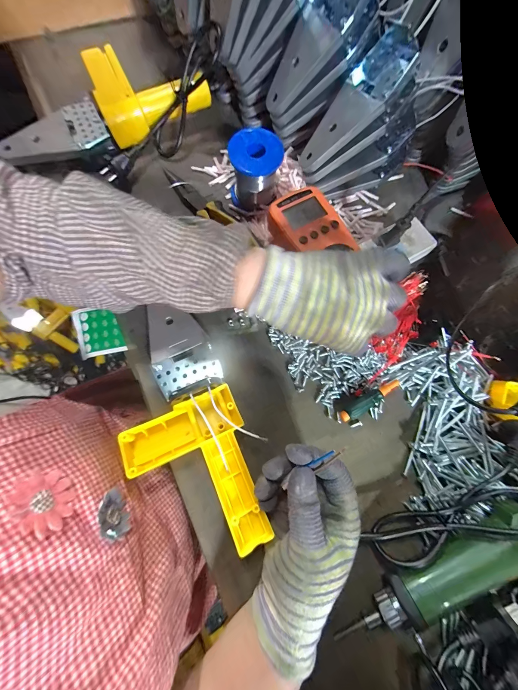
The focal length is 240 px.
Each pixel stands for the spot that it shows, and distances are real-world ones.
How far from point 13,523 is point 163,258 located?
184 mm

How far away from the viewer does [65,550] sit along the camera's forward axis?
0.154 m

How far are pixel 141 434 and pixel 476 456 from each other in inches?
14.26

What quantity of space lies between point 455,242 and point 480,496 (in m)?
0.305

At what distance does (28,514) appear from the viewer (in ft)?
0.475

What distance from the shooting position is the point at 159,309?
0.273m

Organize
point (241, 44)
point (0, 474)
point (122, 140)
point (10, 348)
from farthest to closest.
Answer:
point (10, 348) > point (122, 140) > point (241, 44) > point (0, 474)

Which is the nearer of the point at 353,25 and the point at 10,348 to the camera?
the point at 353,25

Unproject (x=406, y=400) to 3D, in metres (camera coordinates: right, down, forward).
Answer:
(0.174, 0.065, 0.285)

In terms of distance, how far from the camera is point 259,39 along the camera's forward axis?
0.890 feet

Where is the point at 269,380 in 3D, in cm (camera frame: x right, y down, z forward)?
(1.2, 4.2, 28.2)

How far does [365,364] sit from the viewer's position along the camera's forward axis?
28.6cm

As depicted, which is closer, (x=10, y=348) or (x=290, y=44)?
(x=290, y=44)

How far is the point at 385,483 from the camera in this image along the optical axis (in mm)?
264

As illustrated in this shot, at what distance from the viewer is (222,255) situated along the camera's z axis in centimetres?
17.3

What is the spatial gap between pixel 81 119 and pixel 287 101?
0.853ft

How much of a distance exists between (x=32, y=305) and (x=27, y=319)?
75 millimetres

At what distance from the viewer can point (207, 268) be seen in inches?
7.10

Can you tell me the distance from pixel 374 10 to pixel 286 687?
591mm

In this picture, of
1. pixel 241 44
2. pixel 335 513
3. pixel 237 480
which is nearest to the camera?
pixel 335 513

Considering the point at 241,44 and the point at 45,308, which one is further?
the point at 45,308

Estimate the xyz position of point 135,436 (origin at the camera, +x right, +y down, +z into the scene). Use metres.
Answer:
(-0.126, 0.093, 0.248)

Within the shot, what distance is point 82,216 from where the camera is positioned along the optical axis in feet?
0.564
